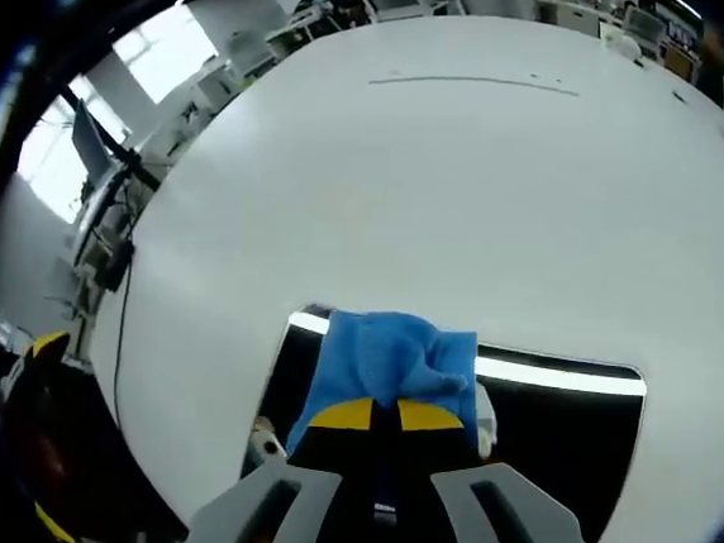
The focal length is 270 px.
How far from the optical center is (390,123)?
24.7cm

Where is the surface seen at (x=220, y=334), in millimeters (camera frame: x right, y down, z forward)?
(-116, 51, 192)

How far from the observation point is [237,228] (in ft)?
0.808

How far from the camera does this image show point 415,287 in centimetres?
15.8

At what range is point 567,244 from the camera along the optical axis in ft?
0.442

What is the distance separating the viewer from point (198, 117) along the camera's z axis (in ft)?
10.575

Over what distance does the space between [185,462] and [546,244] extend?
0.329m

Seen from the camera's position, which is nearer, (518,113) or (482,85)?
(518,113)

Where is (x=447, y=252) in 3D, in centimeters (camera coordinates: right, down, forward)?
(5.3, -1.2, 16.1)

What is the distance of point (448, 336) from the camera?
10.6 centimetres

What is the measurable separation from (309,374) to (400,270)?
85 mm

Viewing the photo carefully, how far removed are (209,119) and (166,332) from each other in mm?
4665

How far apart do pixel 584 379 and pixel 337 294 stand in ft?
0.523

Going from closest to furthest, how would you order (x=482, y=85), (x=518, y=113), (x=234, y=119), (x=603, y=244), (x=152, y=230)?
(x=603, y=244) < (x=518, y=113) < (x=482, y=85) < (x=152, y=230) < (x=234, y=119)

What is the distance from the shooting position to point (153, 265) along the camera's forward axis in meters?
0.294

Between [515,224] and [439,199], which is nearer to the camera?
[515,224]

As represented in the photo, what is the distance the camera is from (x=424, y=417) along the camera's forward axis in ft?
0.286

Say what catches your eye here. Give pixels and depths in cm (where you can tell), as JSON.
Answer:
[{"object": "mirror", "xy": [560, 441]}, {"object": "cleaning cloth", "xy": [389, 363], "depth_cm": 10.2}]
